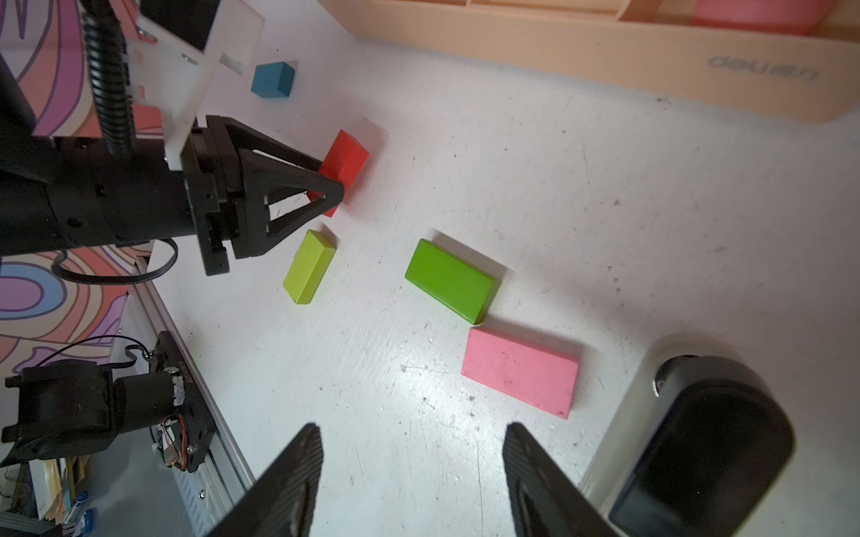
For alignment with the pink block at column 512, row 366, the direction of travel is right.
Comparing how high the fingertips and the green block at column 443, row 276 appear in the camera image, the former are lower.
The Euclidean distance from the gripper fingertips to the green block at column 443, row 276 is 115 mm.
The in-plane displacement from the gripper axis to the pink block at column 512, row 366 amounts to 53 mm to the right and 35 mm down.
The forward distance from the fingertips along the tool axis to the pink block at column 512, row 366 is 68 mm.
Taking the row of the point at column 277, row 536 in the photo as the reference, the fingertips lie above it.
